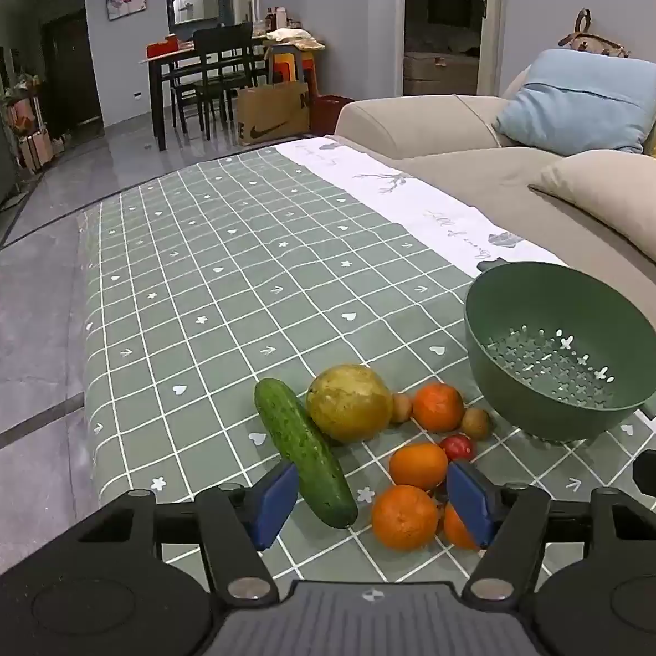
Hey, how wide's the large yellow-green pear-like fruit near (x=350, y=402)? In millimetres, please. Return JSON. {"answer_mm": 61}
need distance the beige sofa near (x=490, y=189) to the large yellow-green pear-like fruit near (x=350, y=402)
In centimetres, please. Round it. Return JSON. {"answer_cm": 60}
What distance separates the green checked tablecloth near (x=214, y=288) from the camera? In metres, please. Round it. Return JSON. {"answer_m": 0.49}
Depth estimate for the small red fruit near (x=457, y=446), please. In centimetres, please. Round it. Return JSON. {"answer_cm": 31}
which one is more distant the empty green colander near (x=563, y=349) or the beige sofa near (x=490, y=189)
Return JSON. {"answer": "beige sofa"}
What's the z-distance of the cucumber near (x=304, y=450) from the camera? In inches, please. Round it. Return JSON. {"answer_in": 12}
